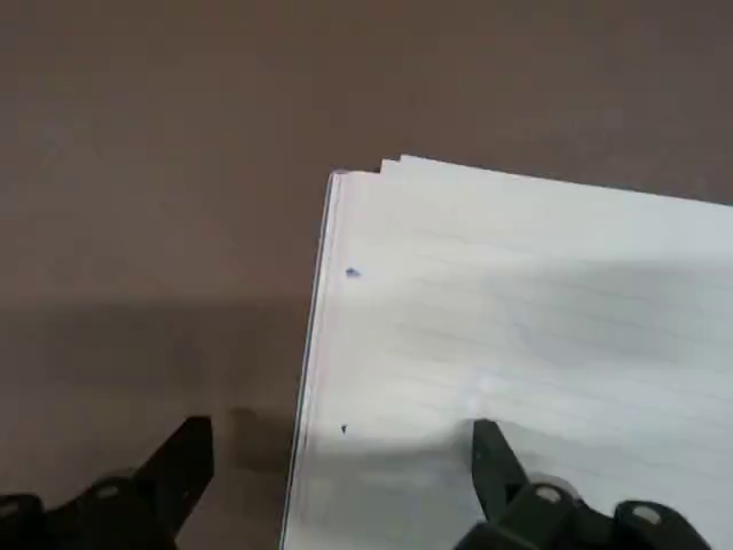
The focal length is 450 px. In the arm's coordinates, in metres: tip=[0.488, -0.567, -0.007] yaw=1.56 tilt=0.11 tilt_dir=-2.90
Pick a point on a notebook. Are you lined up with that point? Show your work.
Notebook: pixel (517, 334)
Where the gripper would land: (345, 425)
Gap right in the picture ≈ 0.057 m
Gap up in the picture ≈ 0.034 m
Picture right, in the arm's axes = (cos(yaw), sin(yaw)) = (cos(1.56), sin(1.56)) = (0.011, 1.000)
Picture up, in the arm's axes = (-sin(yaw), cos(yaw)) = (-1.000, 0.011)
Move = gap right × picture right + gap up × picture up = 0.057 × (0.011, 1.000) + 0.034 × (-1.000, 0.011) = (-0.033, 0.057) m
Goal = tip + move = (0.488, -0.567) + (-0.033, 0.057) = (0.455, -0.510) m
Length of the move = √((-0.033)² + 0.057²) = 0.066 m
Lined up (within 0.02 m)? 0.066 ≥ 0.02, so no
